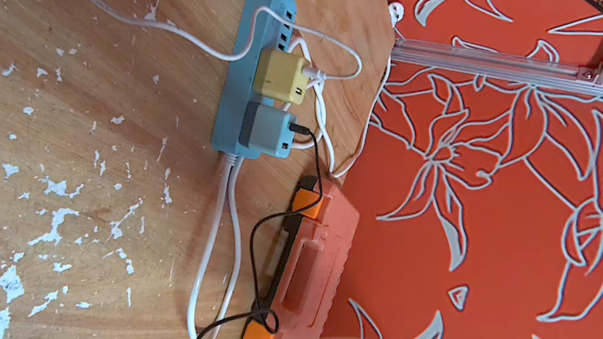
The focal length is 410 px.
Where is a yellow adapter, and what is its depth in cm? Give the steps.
Location: (281, 80)
Endpoints: (257, 69), (307, 82)
Apparent span = sqrt((307 - 257)**2 + (82 - 69)**2) = 52 px
Actual span ~ 4.9 cm
Depth = focal length * actual span / apparent span = 410 * 4.9 / 52 = 38.6 cm
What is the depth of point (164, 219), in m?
0.377
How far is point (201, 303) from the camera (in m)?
0.465
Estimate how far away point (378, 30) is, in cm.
75.7
